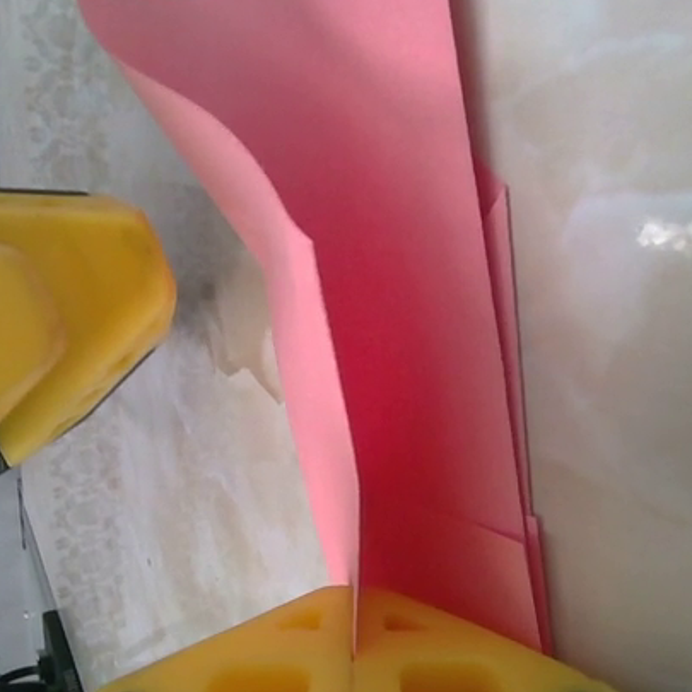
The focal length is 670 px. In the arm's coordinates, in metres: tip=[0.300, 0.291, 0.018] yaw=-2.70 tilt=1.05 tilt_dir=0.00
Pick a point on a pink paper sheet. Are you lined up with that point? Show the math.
Pink paper sheet: at (303, 82)
Where the gripper would land if it went straight down: (417, 604)
Gap right in the picture ≈ -0.012 m
Gap up in the picture ≈ 0.075 m
Picture right, in the arm's axes = (cos(yaw), sin(yaw)) = (cos(-2.70), sin(-2.70)) = (-0.904, -0.427)
Picture up, in the arm's axes = (-sin(yaw), cos(yaw)) = (0.427, -0.904)
Move = gap right × picture right + gap up × picture up = -0.012 × (-0.904, -0.427) + 0.075 × (0.427, -0.904) = (0.043, -0.063) m
New position = tip + move = (0.300, 0.291) + (0.043, -0.063) = (0.343, 0.228) m
Distance to move = √(0.043² + (-0.063)²) = 0.076 m
Lined up (within 0.02 m)? 0.076 ≥ 0.02, so no
